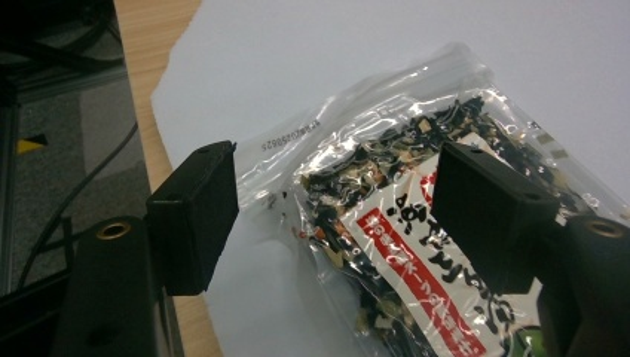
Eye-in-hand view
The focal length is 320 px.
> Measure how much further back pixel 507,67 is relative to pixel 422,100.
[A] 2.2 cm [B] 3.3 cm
B
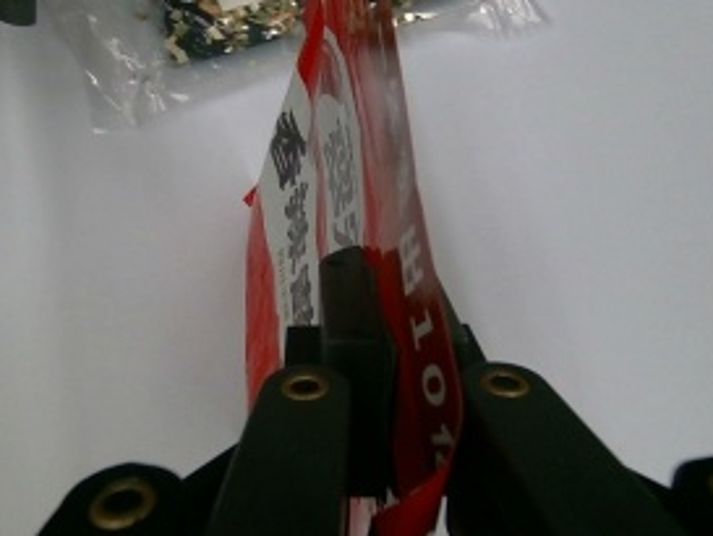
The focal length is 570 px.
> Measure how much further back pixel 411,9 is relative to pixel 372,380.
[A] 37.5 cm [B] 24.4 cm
B
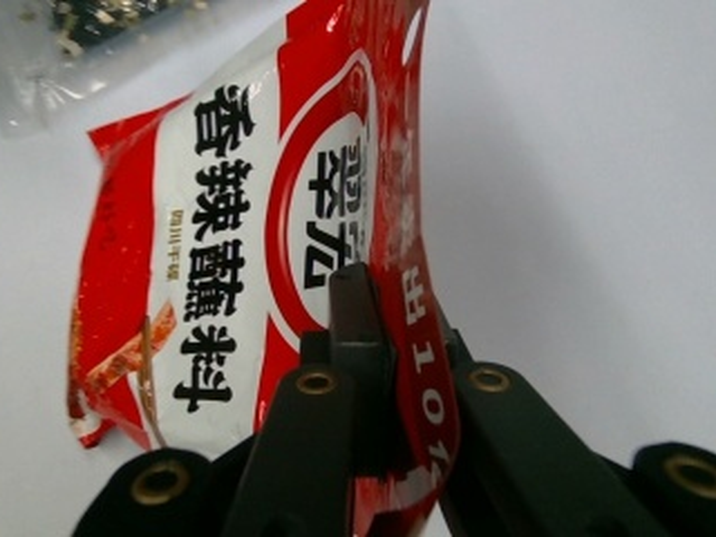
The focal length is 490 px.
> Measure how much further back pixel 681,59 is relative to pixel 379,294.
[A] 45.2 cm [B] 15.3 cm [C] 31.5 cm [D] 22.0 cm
B
